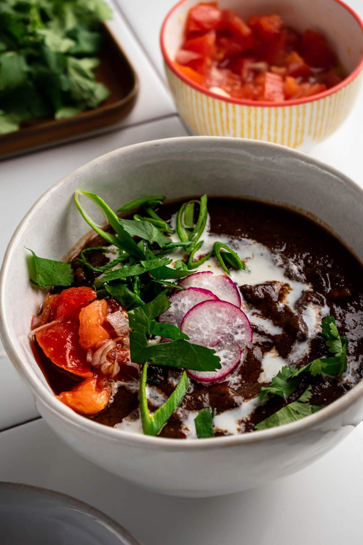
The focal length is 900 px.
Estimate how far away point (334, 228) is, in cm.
36.4
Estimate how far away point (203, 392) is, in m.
0.321
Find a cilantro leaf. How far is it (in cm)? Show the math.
Pixel: (135, 269)
Endpoints: (101, 279), (170, 259)
Apparent span = √((170 − 101)² + (279 − 259)²) = 72 px
Actual span ≈ 2.8 cm
Depth = focal length × actual span / apparent span = 900 × 2.8 / 72 = 35.0 cm
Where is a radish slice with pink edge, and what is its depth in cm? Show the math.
Pixel: (217, 335)
Endpoints: (213, 300), (224, 376)
Apparent span = √((224 − 213)² + (376 − 300)²) = 77 px
Actual span ≈ 2.9 cm
Depth = focal length × actual span / apparent span = 900 × 2.9 / 77 = 33.9 cm
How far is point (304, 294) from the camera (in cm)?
34.9
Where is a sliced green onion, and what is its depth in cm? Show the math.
Pixel: (163, 411)
Endpoints: (144, 432), (184, 371)
Apparent span = √((184 − 144)² + (432 − 371)²) = 73 px
Actual span ≈ 2.5 cm
Depth = focal length × actual span / apparent span = 900 × 2.5 / 73 = 30.8 cm
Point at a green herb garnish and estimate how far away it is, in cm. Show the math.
Pixel: (170, 348)
Endpoints: (131, 331), (219, 368)
Apparent span = √((219 − 131)² + (368 − 331)²) = 95 px
Actual span ≈ 3.4 cm
Depth = focal length × actual span / apparent span = 900 × 3.4 / 95 = 32.2 cm
